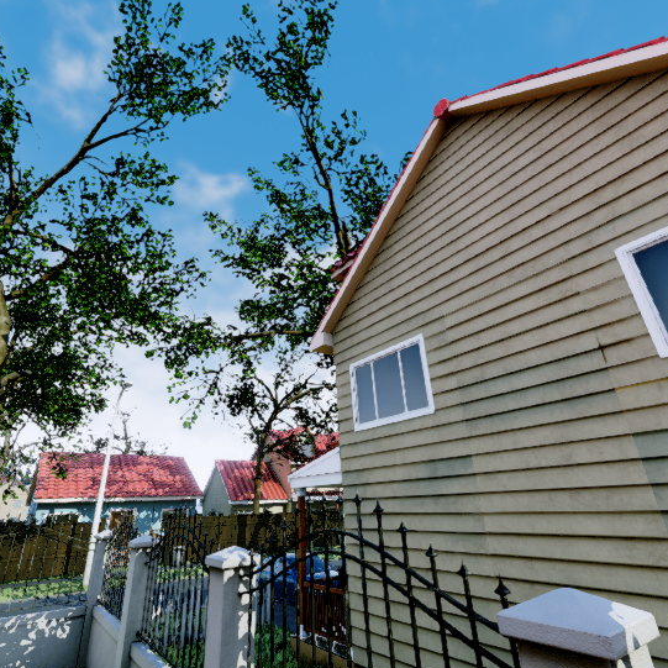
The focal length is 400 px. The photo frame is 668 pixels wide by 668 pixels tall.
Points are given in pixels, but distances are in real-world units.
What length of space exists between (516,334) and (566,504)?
2183 mm

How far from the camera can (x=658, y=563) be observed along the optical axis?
4184mm

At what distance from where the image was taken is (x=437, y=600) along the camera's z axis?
225cm

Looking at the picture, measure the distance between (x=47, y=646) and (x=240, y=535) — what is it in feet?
65.3

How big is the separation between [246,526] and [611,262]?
27.3m

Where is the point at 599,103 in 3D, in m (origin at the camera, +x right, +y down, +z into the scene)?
(3.58, -3.14, 5.46)

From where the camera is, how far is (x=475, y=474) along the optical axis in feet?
19.2

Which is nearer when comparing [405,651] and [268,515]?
[405,651]

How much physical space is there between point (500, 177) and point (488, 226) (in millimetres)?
828

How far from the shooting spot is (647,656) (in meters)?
1.68

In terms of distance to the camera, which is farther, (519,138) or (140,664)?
(519,138)

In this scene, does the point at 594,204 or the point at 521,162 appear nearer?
the point at 594,204

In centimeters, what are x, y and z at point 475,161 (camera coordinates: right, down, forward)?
(245, -303, 693)

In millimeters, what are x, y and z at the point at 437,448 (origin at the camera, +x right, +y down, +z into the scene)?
(1614, 1800, 6431)

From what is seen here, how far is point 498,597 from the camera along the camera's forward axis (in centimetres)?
530

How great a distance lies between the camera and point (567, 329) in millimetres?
5250

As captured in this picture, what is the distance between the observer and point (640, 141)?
4.98 metres

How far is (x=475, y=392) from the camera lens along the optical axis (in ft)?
20.0

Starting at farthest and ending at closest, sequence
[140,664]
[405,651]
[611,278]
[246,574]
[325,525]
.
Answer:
[405,651] → [140,664] → [611,278] → [246,574] → [325,525]

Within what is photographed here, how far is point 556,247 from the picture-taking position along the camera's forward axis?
557cm

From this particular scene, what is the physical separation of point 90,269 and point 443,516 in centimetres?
1462

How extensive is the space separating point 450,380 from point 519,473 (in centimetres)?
163

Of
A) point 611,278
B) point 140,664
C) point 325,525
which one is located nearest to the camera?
point 325,525
